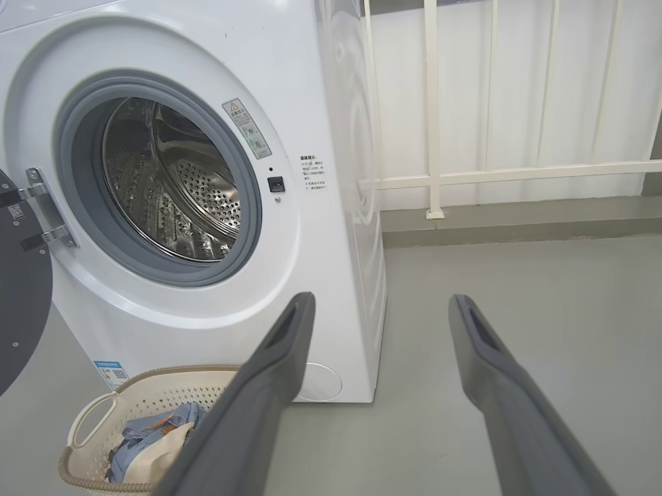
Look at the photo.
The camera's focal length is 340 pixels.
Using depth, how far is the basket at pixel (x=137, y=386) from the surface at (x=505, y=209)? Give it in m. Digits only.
1.323
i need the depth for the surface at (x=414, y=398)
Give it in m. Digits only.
0.674
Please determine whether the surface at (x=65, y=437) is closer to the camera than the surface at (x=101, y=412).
No.
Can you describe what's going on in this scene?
A white front-loading washing machine stands open on a smooth grey floor, with a laundry basket holding some clothes in front of it. A pale railing and a white wall are behind, and the two dark gripper fingers reach in from the bottom of the view.
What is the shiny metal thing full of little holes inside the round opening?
A washing machine drum
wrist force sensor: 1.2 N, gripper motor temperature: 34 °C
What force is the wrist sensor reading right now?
1.2 N
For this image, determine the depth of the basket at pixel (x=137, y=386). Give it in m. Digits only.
0.679
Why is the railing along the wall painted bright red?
The railing isn't red; it is a cream or off-white colour.
